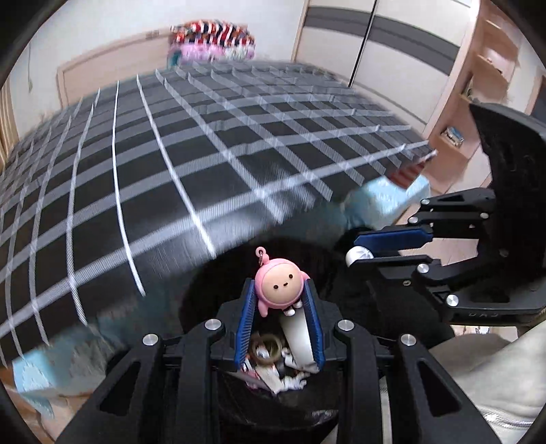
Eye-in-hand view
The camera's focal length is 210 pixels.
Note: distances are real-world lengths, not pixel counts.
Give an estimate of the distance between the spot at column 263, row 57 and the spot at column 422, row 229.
About 2.47 m.
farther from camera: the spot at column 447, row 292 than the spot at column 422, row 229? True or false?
false
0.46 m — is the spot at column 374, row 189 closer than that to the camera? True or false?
false
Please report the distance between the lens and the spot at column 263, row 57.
It's 1.67 m away.
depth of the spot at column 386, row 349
The camera is 0.07 m from the spot at column 386, row 349.
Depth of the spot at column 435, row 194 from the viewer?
1.63 m from the camera.
